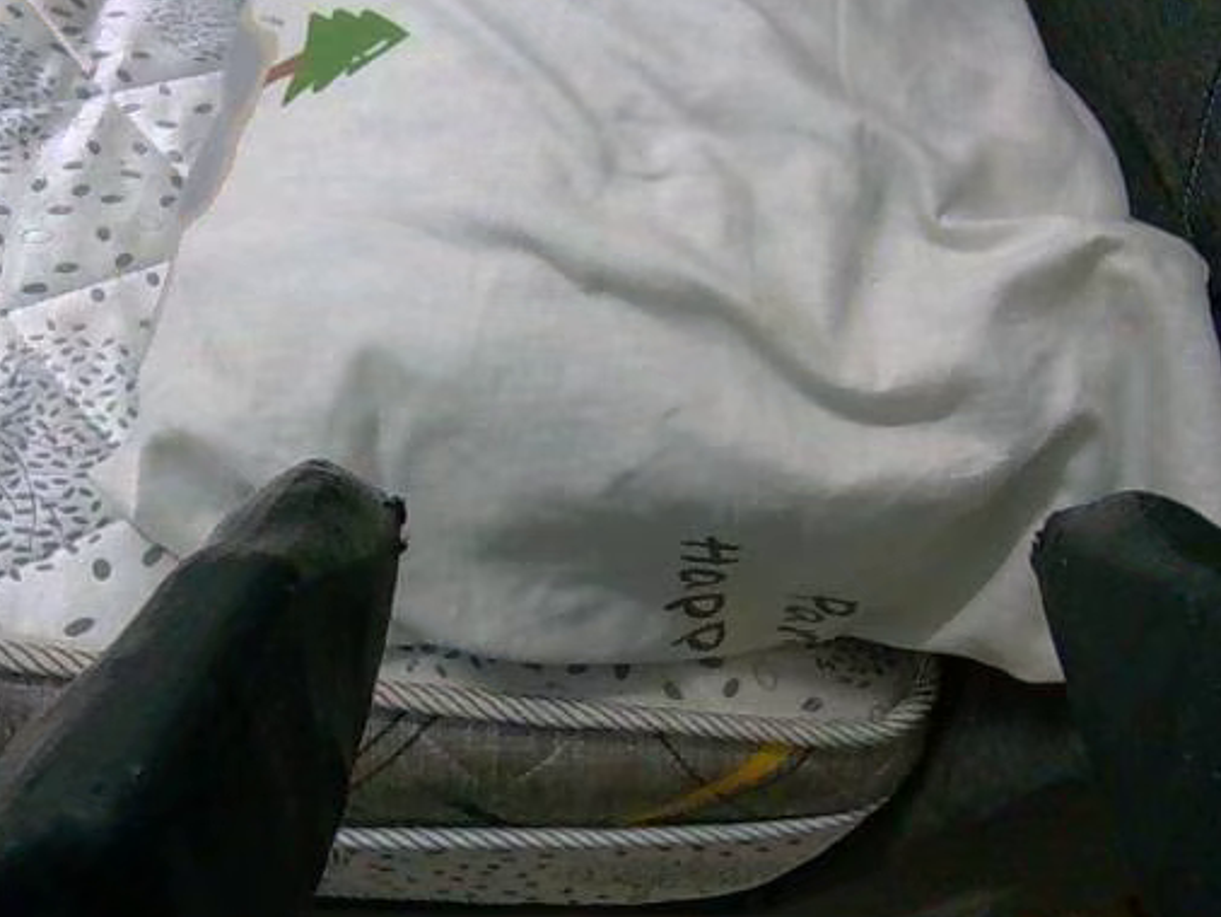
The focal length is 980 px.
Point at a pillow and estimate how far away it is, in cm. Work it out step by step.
Location: (720, 278)
Edge pixels: (177, 264), (1202, 300)
Span in the image = √((1202 - 177)² + (300 - 264)²) = 1026 px
Real span ≈ 31.0 cm
Depth = focal length · real span / span in the image = 980 · 31.0 / 1026 = 29.6 cm
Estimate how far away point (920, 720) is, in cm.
39.4
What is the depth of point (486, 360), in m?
0.279
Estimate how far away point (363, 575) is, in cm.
8.8
